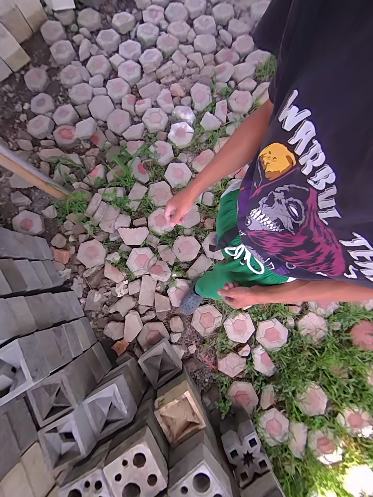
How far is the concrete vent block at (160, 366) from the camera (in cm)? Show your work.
Edge pixels: (145, 374), (176, 352)
Actual size ~ 24.7 cm
Size in pixels = sqrt((176 - 145)**2 + (374 - 352)**2) = 38 px
Focal length ~ 190 px
Depth = focal length * actual size / size in pixels = 190 * 24.7 / 38 = 123.5 cm
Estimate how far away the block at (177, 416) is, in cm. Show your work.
Edge pixels: (168, 383), (193, 434)
Actual size ~ 30.1 cm
Size in pixels = sqrt((193 - 168)**2 + (434 - 383)**2) = 57 px
Depth = focal length * actual size / size in pixels = 190 * 30.1 / 57 = 100.3 cm
